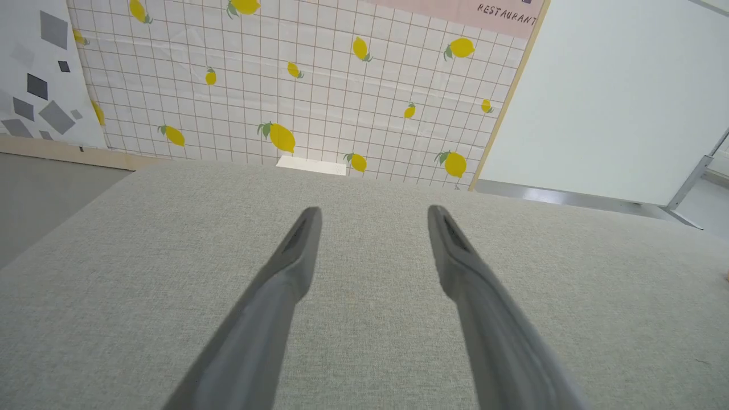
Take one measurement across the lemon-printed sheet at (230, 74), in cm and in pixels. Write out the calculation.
Physical span: about 126.0 cm
Opposite edges: (81, 59), (503, 104)
Span in the image = sqrt((503 - 81)^2 + (104 - 59)^2) = 424 px
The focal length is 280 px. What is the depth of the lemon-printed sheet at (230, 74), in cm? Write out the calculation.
Depth = focal length * physical span / span in the image = 280 * 126.0 / 424 = 83.2 cm
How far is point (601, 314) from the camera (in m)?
0.260
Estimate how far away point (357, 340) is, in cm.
20.6
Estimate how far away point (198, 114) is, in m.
0.855
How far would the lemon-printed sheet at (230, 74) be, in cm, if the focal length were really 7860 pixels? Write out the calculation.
Depth = focal length * physical span / span in the image = 7860 * 126.0 / 424 = 2335.8 cm
